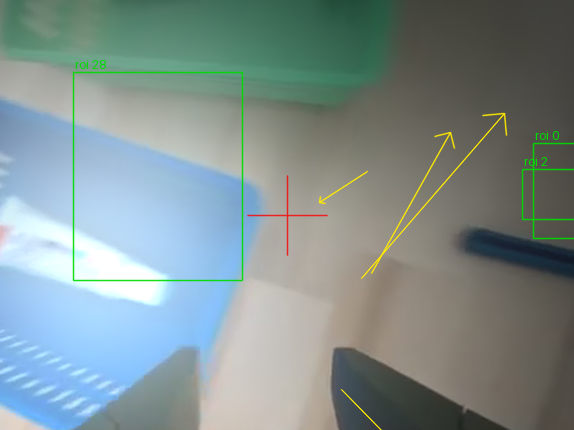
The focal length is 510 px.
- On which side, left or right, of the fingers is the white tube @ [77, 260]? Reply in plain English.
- To reach the white tube @ [77, 260], the hand has to go left.
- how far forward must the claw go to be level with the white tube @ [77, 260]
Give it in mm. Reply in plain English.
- The axial distance from the jaws to the white tube @ [77, 260] is 126 millimeters.
